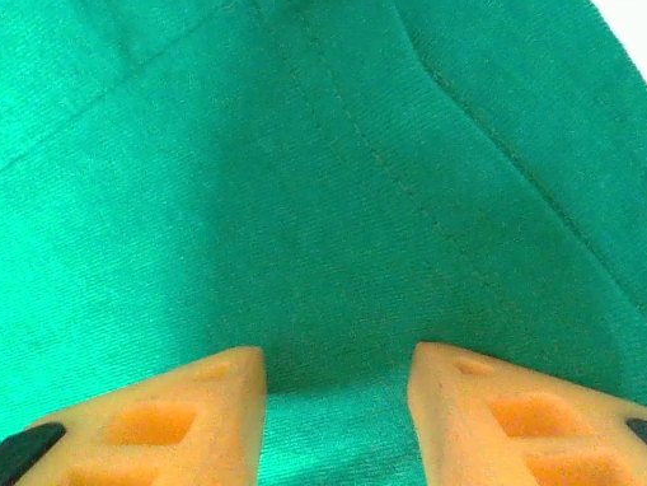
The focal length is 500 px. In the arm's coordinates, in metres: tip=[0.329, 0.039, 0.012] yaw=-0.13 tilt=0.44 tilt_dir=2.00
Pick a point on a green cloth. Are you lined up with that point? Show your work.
Green cloth: pixel (328, 122)
Where the gripper would land: (341, 371)
Offset right in the image ≈ -0.001 m
Offset up in the image ≈ 0.046 m
Image right, in the arm's axes = (cos(yaw), sin(yaw)) = (cos(-0.13), sin(-0.13)) = (0.992, -0.130)
Image up, in the arm's axes = (-sin(yaw), cos(yaw)) = (0.130, 0.992)
Move = offset right × image right + offset up × image up = -0.001 × (0.992, -0.130) + 0.046 × (0.130, 0.992) = (0.005, 0.046) m
Goal = tip + move = (0.329, 0.039) + (0.005, 0.046) = (0.334, 0.085) m
Length of the move = √(0.005² + 0.046²) = 0.046 m
Lined up (within 0.02 m)? 0.046 ≥ 0.02, so no
